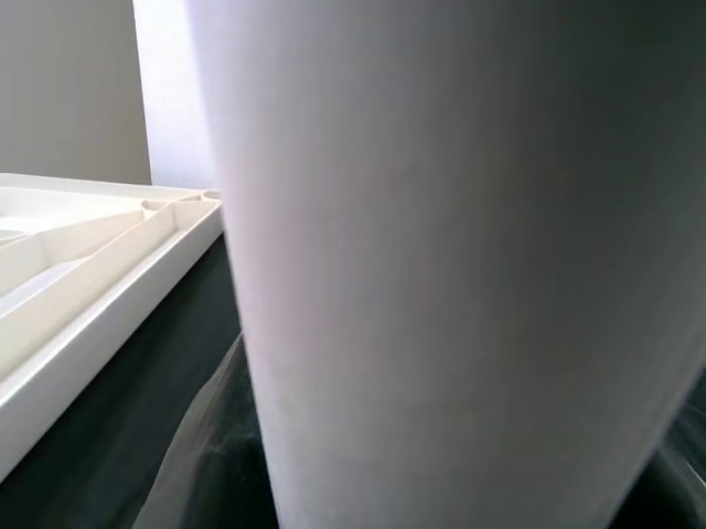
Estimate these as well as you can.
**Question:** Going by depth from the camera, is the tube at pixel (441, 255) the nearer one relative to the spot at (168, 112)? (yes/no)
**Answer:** Yes.

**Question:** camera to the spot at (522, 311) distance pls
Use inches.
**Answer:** About 2 in.

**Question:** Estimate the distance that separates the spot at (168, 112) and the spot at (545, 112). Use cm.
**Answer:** About 57 cm.

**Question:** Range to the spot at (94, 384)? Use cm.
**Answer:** About 24 cm.

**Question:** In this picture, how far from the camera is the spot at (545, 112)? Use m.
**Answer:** About 0.04 m.

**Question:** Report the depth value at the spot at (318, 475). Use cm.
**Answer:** About 6 cm.

